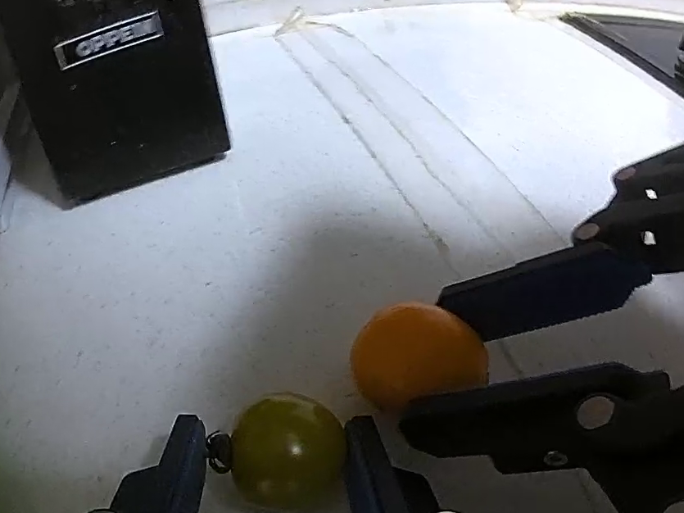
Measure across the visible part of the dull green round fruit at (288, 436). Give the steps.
Physical size ≈ 2.7 cm
Endpoints: (288, 392), (288, 510)
Apparent size = 510 − 392 = 118 px
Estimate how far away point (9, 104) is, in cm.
25.4
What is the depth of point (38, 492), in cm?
12.8
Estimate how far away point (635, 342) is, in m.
0.136
